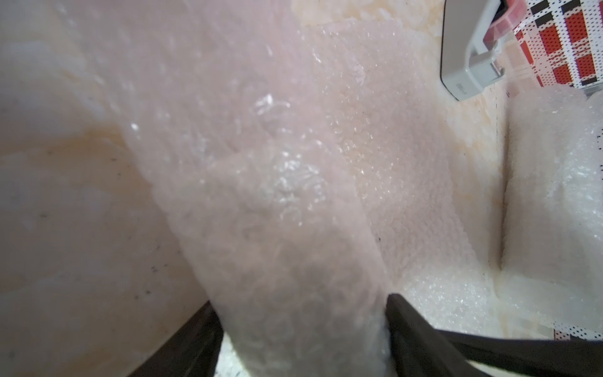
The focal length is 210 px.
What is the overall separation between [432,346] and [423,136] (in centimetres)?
18.9

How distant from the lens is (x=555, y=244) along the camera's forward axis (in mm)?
251

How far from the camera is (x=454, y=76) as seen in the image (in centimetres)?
22.6

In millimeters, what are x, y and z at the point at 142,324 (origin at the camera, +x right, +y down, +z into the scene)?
(-68, 54, 88)

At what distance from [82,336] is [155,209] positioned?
4.9 centimetres

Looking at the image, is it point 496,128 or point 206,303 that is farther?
point 496,128

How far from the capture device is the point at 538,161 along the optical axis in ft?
0.95

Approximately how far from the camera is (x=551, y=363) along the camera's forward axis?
0.09 meters

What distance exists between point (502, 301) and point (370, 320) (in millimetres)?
338

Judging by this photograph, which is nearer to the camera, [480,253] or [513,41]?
[480,253]

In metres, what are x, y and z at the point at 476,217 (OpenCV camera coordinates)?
(0.215, 0.037, 0.265)

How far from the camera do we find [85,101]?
0.08 metres

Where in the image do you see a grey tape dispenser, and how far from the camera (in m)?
[470, 58], 0.217 m

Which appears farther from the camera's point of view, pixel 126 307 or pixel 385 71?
pixel 385 71

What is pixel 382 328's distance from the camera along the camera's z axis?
8.7 cm

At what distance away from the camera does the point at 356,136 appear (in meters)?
0.16

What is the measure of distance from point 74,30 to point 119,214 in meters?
0.07

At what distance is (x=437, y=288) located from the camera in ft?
0.69
